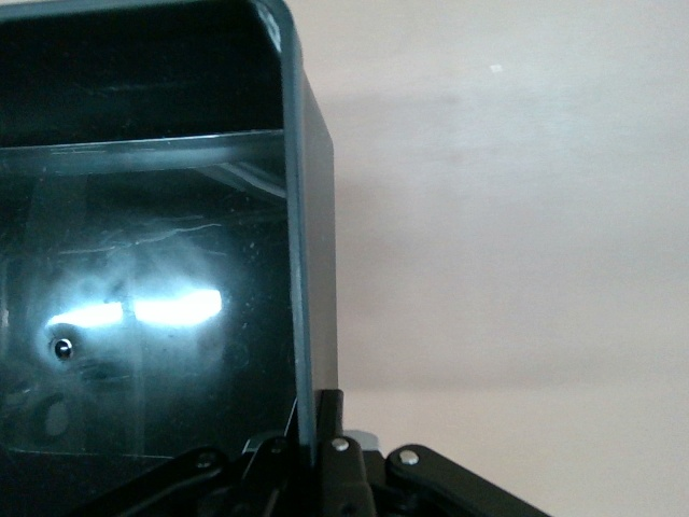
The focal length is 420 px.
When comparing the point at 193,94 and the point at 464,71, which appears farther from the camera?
the point at 464,71

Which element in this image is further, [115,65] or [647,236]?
[647,236]

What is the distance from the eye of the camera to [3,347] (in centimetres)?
23.6

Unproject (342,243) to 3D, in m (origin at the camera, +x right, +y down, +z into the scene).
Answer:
(-0.004, -0.015, 0.378)

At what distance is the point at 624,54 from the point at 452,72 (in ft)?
0.450

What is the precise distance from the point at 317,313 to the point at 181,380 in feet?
0.460

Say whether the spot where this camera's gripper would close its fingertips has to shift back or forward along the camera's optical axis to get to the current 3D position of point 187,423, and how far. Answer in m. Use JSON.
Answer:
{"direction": "forward", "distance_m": 0.065}

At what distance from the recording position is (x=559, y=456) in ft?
1.345

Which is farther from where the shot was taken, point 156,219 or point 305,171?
point 156,219

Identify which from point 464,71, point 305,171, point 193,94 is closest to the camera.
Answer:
point 305,171

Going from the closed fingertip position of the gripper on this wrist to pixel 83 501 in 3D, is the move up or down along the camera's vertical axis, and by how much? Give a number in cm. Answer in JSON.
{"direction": "down", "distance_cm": 6.9}

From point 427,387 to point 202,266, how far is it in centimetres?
26.8

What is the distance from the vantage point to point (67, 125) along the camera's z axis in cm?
18.7

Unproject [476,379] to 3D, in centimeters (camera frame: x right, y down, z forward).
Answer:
(12.4, 11.4, 39.8)

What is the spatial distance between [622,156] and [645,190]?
0.117ft

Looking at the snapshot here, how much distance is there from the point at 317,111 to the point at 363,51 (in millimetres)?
249

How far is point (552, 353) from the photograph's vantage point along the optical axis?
0.388 meters

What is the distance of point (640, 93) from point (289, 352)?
34.8 centimetres

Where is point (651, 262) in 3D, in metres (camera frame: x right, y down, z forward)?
(0.269, 0.002, 0.365)

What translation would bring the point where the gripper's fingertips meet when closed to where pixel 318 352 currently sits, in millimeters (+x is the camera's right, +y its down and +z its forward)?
(2, -32, -38)

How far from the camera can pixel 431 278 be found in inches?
14.94

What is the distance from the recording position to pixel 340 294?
388mm

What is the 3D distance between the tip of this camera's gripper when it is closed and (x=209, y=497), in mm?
64

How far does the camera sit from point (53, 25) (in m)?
0.106

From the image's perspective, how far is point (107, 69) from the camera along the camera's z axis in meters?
0.131

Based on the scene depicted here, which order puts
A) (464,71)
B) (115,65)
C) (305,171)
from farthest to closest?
1. (464,71)
2. (115,65)
3. (305,171)

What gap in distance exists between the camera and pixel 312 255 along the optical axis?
0.118 m
